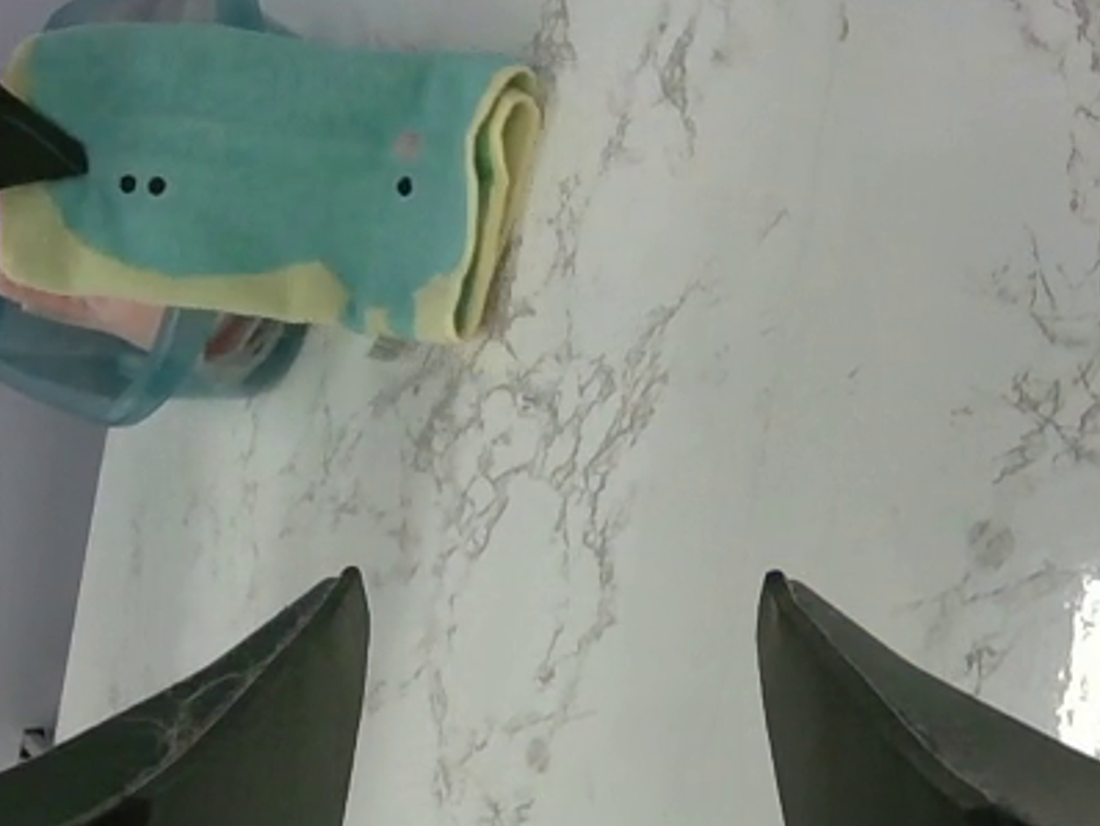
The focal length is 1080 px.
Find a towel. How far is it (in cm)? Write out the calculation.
Position in the image: (280, 175)
Edge pixels: (251, 313), (281, 36)
Apparent size = sqrt((281 - 251)^2 + (313 - 36)^2) = 279 px
Physical size ≈ 12.5 cm
Depth = focal length * physical size / apparent size = 1080 * 12.5 / 279 = 48.4 cm
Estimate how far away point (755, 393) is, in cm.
35.4
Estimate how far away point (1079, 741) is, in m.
0.267
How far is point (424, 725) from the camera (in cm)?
46.2
